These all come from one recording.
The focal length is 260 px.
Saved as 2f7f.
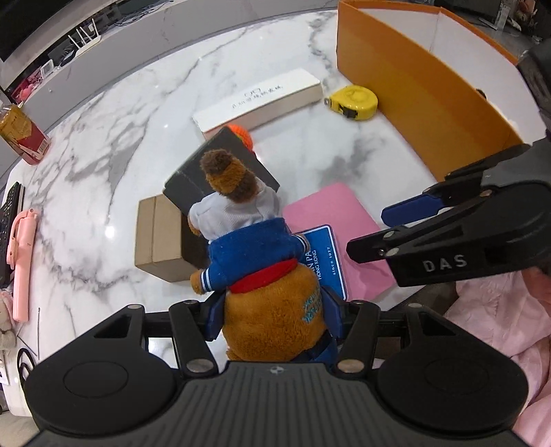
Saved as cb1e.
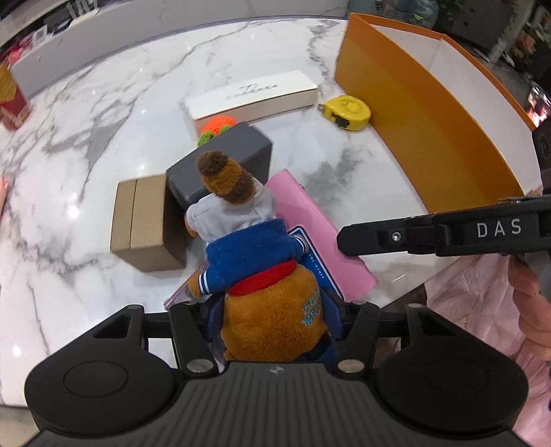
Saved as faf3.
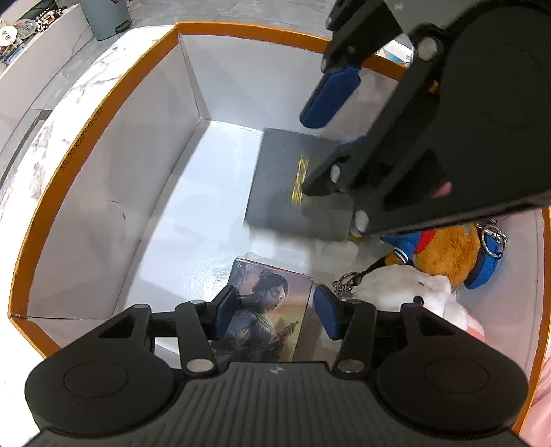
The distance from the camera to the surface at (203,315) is 10.1cm.
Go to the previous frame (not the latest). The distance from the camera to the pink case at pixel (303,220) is 17.3cm.
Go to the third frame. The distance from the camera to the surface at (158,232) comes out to 20.2cm.
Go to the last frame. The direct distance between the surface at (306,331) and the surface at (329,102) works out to 17.3cm.
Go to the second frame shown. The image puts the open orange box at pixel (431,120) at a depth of 20.7cm.
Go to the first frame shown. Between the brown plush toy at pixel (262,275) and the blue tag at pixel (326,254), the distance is 7.3cm.
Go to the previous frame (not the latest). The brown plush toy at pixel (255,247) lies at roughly 12.9cm from the camera.
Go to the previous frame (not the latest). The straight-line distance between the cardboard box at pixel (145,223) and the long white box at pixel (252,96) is 19.1cm.
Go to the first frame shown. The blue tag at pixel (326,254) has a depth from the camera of 18.7cm.
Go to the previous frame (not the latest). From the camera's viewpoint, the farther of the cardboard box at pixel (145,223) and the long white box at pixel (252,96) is the long white box.
